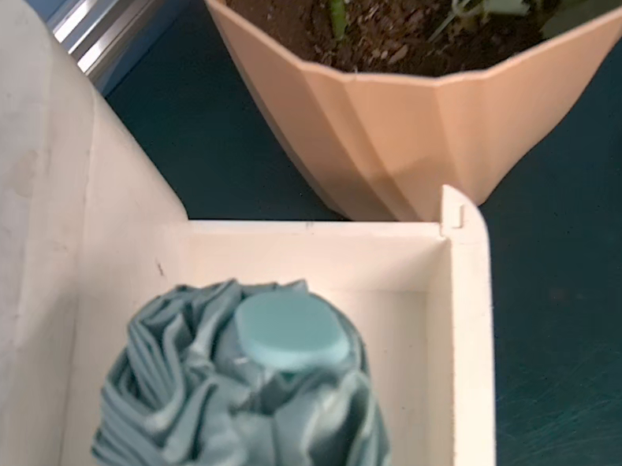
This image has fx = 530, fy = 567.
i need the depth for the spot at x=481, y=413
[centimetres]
18.4 cm

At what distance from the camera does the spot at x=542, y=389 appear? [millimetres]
316 mm

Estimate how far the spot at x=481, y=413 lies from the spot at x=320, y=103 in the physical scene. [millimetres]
123 mm

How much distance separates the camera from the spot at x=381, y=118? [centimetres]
20.6 cm

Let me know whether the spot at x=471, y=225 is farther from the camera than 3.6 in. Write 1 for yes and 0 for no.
1

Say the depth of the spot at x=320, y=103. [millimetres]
214 mm

